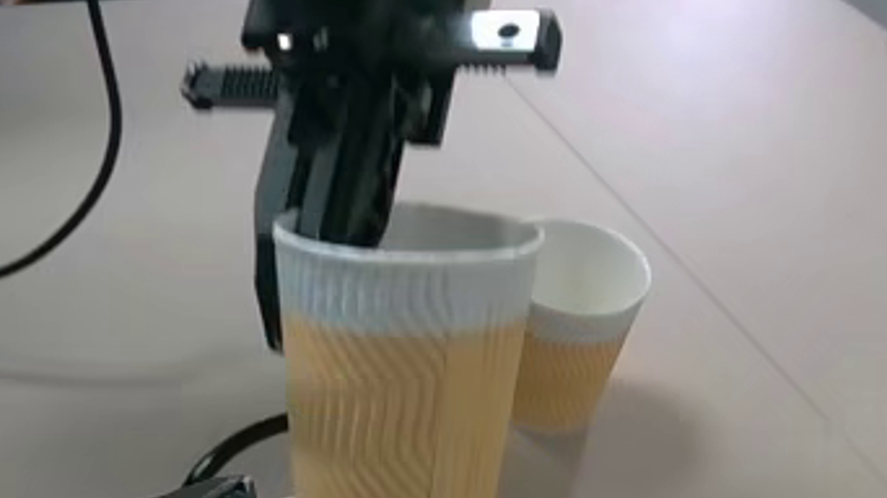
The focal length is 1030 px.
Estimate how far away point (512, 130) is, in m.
0.709
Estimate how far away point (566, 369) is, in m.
0.465
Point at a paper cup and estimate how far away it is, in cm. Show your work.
Position in the image: (405, 328)
Edges: (289, 383), (512, 383)
Size in pixels = 512 - 289 = 223 px
True size ≈ 5.7 cm
Distance = focal length · true size / size in pixels = 1030 · 5.7 / 223 = 26.3 cm
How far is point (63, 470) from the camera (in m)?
0.442
